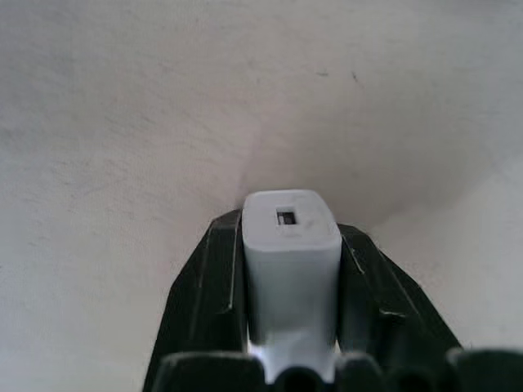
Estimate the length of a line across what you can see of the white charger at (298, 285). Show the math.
Real size ≈ 2.1 cm
Endpoints: (248, 286), (337, 285)
Apparent size = sqrt((337 - 248)^2 + (286 - 285)^2) = 89 px
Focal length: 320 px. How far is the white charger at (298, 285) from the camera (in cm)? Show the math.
Depth = focal length * real size / apparent size = 320 * 2.1 / 89 = 7.6 cm
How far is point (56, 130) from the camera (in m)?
0.092
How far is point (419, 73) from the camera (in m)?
0.085
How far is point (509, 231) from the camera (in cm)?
10.7
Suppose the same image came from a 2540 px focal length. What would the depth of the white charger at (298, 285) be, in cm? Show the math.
Depth = focal length * real size / apparent size = 2540 * 2.1 / 89 = 59.9 cm
